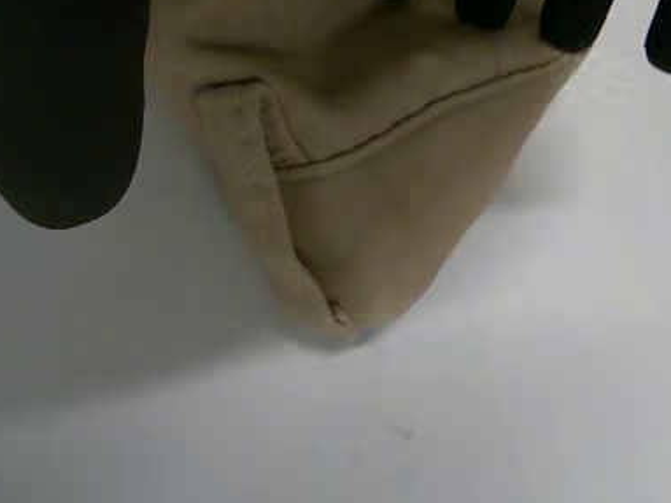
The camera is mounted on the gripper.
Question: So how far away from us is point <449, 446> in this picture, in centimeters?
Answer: Roughly 16.7 cm.

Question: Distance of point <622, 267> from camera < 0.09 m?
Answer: no

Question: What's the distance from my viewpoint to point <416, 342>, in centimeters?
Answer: It's 17.2 cm away.

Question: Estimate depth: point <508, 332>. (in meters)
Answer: Roughly 0.189 m from the viewpoint.

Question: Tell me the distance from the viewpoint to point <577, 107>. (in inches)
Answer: About 9.6 in from the camera.

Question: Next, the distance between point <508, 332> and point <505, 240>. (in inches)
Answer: Around 1.1 in, point to point.

